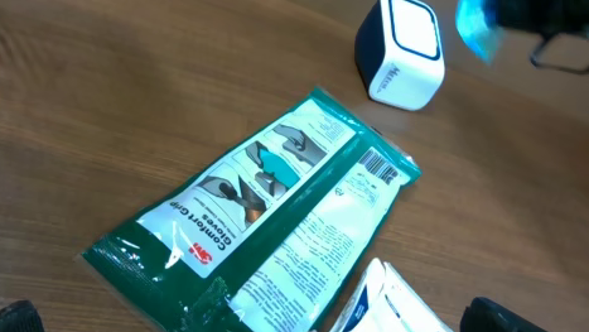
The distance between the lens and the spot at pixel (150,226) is 256 mm.
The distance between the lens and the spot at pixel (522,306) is 392 mm.
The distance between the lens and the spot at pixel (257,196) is 312 mm.
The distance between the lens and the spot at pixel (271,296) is 263 mm.
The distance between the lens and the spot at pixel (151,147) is 313 mm.
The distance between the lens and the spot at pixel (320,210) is 333 mm.
